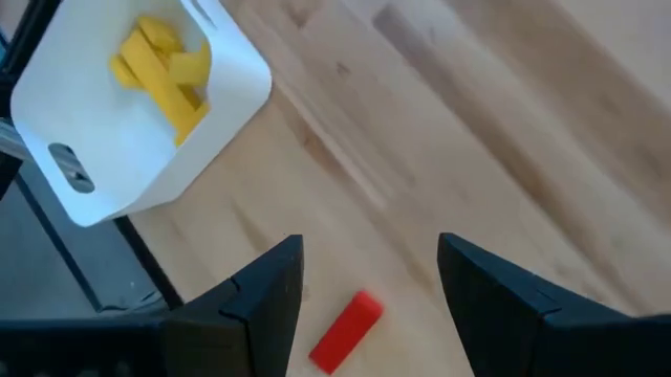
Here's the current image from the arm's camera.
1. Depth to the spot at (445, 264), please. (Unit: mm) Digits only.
100
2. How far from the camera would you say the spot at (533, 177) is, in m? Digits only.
0.224
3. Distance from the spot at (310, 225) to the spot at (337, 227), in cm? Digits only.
2.4
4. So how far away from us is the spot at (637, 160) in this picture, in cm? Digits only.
20.3
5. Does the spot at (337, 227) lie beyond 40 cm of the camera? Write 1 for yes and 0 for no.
0
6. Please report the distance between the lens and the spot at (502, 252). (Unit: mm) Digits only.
236
